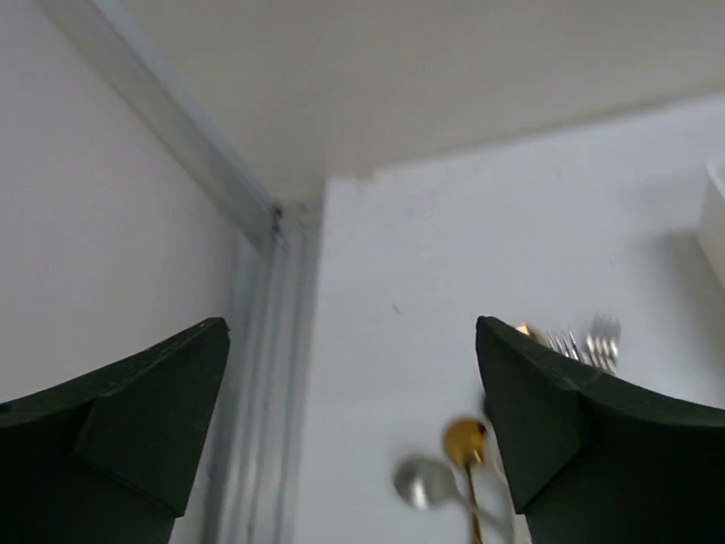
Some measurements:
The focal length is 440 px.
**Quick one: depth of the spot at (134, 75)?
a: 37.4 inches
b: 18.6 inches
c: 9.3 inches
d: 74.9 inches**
b

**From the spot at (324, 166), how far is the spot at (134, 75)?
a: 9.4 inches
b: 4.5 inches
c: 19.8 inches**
a

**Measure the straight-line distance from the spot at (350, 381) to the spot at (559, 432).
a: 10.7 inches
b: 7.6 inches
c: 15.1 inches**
c

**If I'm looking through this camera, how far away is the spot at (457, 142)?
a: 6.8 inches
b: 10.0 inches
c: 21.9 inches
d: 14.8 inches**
c

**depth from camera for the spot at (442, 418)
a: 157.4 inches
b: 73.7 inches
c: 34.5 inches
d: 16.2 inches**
d

